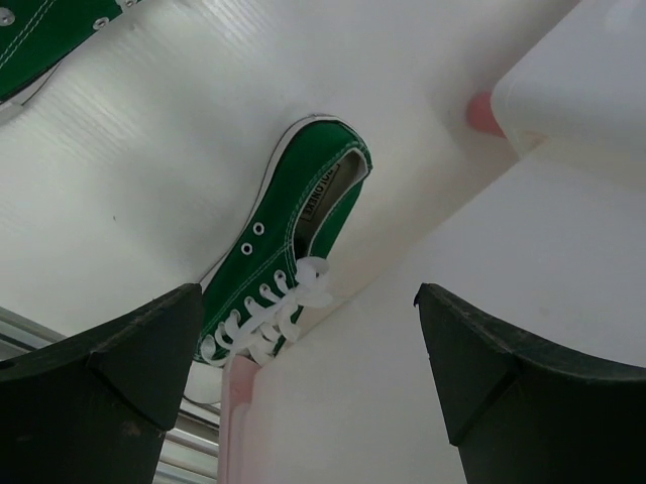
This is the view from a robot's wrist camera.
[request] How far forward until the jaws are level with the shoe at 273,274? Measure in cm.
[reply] About 6.5cm along the axis.
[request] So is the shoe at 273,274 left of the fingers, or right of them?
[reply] Easy: left.
